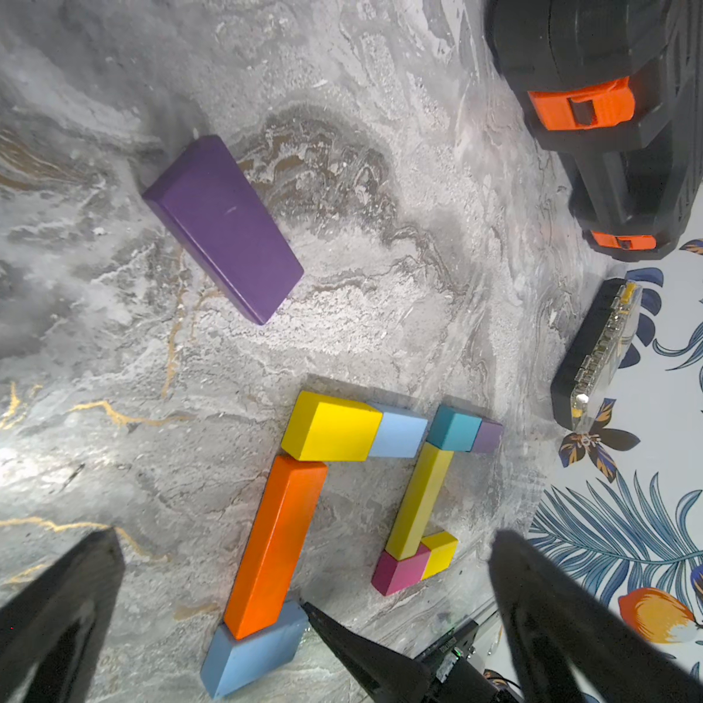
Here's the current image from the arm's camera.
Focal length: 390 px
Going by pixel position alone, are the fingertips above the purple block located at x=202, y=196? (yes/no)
No.
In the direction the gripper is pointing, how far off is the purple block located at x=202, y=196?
6.9 cm.
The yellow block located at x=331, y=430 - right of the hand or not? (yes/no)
Yes.
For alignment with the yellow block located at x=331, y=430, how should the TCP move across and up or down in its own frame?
Right by 1.4 cm; down by 4.6 cm.
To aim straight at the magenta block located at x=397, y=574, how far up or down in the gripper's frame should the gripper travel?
Down by 21.5 cm.
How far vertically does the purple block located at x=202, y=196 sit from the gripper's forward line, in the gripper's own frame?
Up by 6.8 cm.
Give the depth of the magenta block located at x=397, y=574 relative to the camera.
31.4 cm.
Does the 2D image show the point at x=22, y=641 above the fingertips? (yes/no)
No.
